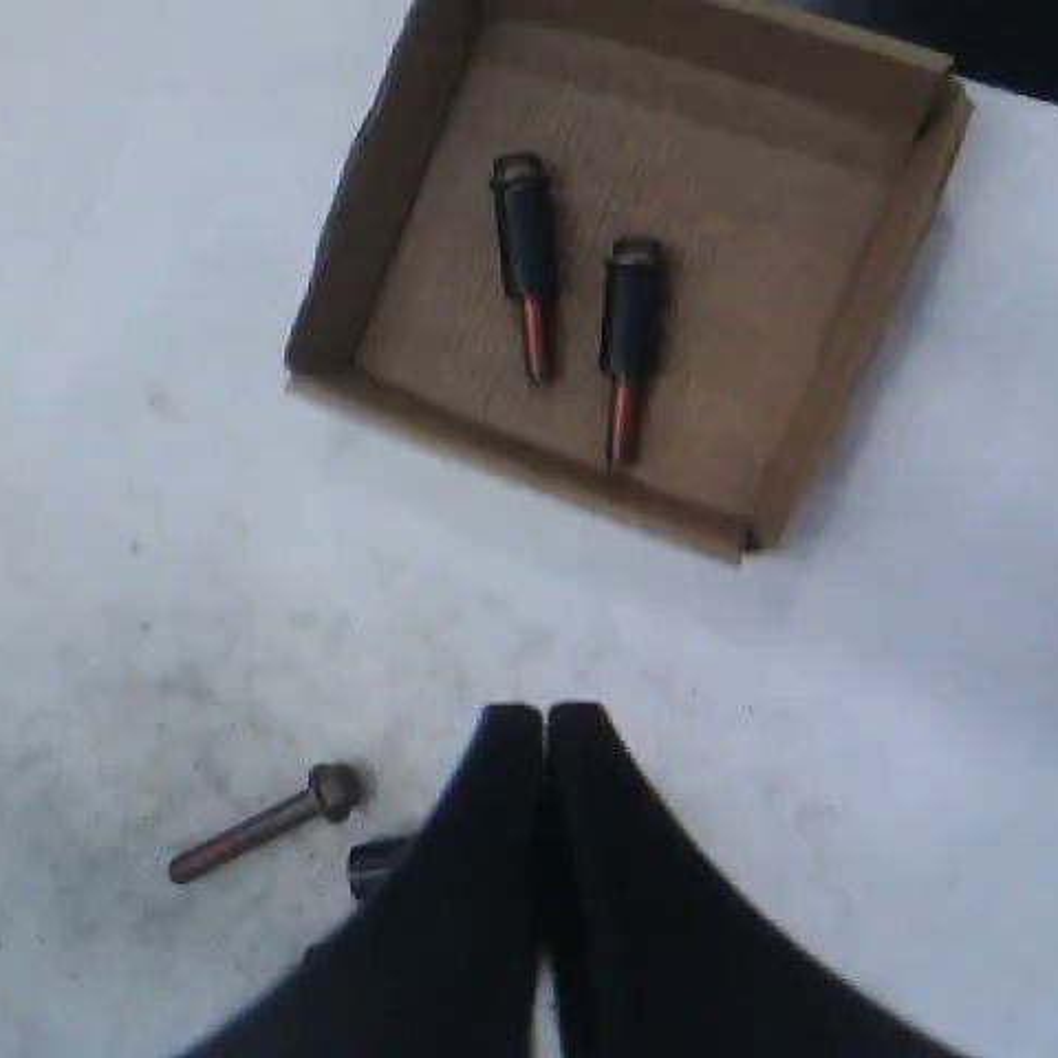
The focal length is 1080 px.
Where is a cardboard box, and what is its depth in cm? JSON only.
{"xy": [779, 142], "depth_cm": 35.4}
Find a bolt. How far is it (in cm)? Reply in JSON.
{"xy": [333, 792], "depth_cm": 36.2}
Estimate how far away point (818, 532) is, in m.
0.350
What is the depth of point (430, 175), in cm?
37.4
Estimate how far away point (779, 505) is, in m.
0.318
